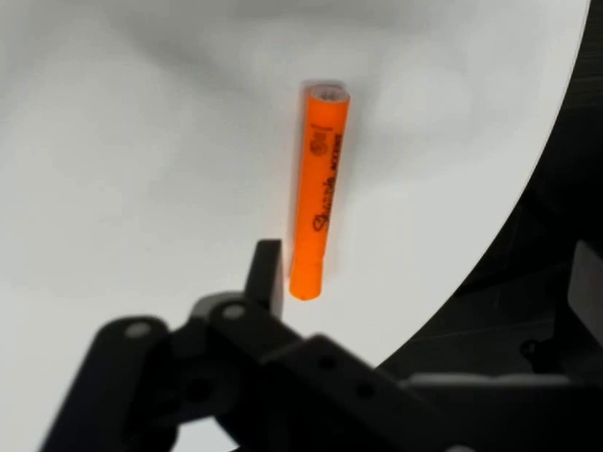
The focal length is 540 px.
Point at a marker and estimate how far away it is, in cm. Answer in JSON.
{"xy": [317, 190], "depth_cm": 23.8}
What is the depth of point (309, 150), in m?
0.227
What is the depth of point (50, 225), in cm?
25.5
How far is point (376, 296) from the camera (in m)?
0.325
